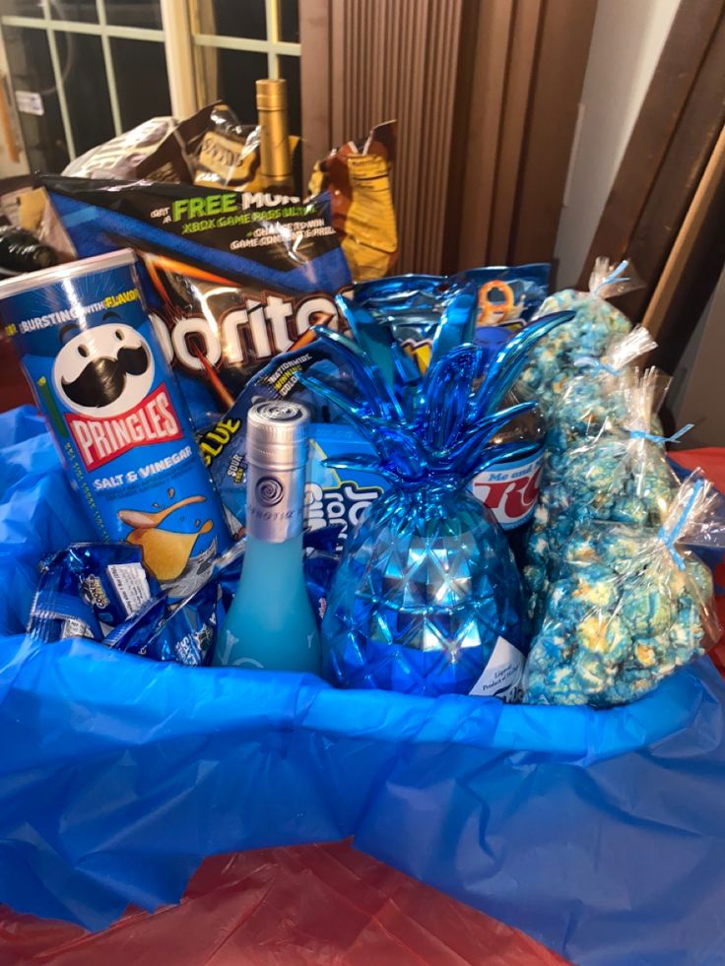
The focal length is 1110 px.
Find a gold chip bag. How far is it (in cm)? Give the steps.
Pixel: (362, 202)
Edges: (356, 141), (367, 281)
Apparent size = √((367 − 356)² + (281 − 141)²) = 140 px
Physical size ≈ 9.7 cm
Distance from the camera = focal length × physical size ÷ apparent size = 1110 × 9.7 ÷ 140 = 76.9 cm
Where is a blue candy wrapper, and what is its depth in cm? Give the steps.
Pixel: (89, 591)
Edges: (29, 621), (142, 564)
Apparent size = √((142 − 29)² + (621 − 564)²) = 127 px
Physical size ≈ 7.1 cm
Distance from the camera = focal length × physical size ÷ apparent size = 1110 × 7.1 ÷ 127 = 62.1 cm
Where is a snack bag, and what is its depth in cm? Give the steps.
Pixel: (215, 274)
Edges: (46, 176), (333, 324)
Apparent size = √((333 − 46)² + (324 − 176)²) = 323 px
Physical size ≈ 20.5 cm
Distance from the camera = focal length × physical size ÷ apparent size = 1110 × 20.5 ÷ 323 = 70.4 cm
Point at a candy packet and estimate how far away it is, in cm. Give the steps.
Pixel: (603, 483)
Edges: (530, 614), (662, 380)
Apparent size = √((662 − 530)² + (614 − 380)²) = 269 px
Physical size ≈ 14.8 cm
Distance from the camera = focal length × physical size ÷ apparent size = 1110 × 14.8 ÷ 269 = 61.1 cm
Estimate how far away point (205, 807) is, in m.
0.541
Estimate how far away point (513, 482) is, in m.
0.626
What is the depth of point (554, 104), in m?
1.007
